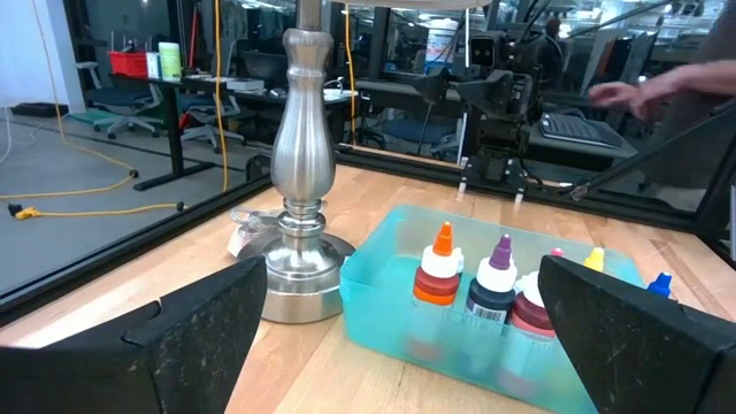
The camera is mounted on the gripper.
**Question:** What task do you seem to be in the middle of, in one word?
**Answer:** Tidying

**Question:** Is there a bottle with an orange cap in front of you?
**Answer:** Yes, a bottle with an orange cap is in view.

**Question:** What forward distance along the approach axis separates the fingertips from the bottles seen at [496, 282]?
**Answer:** 14.9 cm

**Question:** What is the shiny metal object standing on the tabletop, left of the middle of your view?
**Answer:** A lamp base

